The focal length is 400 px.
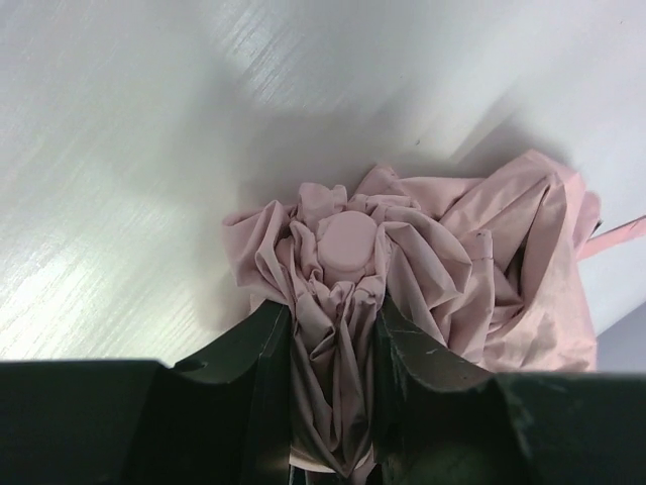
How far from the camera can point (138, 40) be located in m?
0.096

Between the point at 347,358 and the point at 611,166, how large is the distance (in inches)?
9.54

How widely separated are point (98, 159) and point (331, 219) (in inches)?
2.72

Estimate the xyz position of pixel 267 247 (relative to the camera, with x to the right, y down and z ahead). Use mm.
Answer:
(-18, 1, 117)

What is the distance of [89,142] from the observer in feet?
0.352

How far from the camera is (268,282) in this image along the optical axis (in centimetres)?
11.8

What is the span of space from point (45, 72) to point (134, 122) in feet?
0.072

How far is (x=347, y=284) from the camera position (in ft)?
0.361

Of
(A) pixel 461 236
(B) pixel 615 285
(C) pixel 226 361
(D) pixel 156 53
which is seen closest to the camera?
(C) pixel 226 361

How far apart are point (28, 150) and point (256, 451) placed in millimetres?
97

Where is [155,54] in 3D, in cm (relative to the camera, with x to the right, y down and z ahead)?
(-4.4, -4.8, 10.0)

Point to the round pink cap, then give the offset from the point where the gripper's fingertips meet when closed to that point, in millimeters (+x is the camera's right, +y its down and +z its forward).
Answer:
[347, 243], offset (5, -19, -34)

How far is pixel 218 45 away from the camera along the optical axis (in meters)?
0.105

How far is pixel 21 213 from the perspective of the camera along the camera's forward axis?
0.368ft

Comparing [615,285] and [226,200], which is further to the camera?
[615,285]

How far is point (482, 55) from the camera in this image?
0.145 meters

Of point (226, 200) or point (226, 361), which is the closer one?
point (226, 361)

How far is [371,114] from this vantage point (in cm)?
14.2
